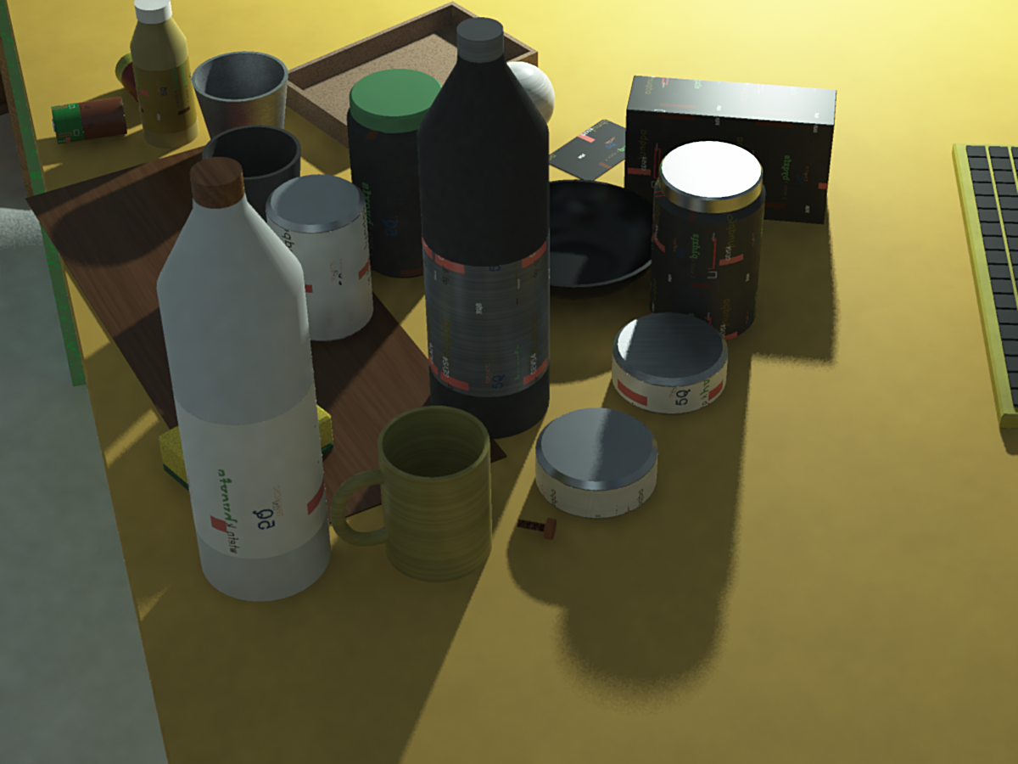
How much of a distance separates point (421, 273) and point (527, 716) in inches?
18.05

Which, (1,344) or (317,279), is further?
(1,344)

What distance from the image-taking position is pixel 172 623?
50.81 inches

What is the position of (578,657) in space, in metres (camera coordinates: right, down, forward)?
(0.044, 0.176, 1.263)

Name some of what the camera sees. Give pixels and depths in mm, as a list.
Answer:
- can [595, 463]: 1352 mm
- box [744, 122]: 1572 mm

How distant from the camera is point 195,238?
114.7 cm

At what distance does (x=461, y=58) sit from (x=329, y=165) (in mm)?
458

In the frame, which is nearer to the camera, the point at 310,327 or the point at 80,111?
the point at 310,327

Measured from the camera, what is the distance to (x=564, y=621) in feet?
4.22

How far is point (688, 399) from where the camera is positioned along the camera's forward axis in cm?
143.0

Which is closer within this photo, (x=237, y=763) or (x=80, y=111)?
(x=237, y=763)

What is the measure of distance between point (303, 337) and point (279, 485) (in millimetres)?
103

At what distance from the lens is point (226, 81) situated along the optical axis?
170.3 cm

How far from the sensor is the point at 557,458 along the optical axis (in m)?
1.36

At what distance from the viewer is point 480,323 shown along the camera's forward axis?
1.35 meters

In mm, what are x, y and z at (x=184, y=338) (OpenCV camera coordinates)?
(-193, -26, 1169)

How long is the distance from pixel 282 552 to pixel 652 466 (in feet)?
0.86

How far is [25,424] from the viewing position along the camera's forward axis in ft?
7.83
